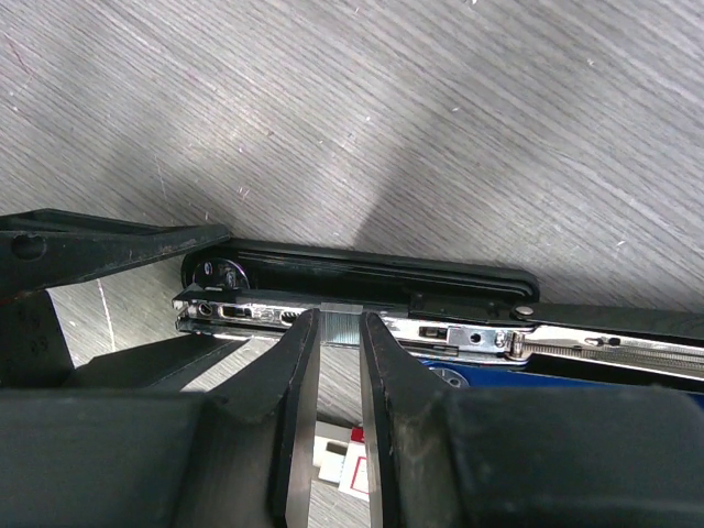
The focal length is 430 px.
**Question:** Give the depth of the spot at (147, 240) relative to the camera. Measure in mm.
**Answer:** 158 millimetres.

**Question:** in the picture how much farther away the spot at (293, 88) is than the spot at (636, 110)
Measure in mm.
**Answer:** 24 millimetres.

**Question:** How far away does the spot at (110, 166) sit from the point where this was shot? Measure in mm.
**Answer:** 200 millimetres.

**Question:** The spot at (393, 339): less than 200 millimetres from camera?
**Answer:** Yes.

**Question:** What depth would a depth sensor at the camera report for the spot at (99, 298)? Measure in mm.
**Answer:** 230 millimetres.

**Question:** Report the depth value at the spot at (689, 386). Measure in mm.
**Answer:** 155 millimetres.

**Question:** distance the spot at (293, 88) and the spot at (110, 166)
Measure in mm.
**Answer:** 97 millimetres.

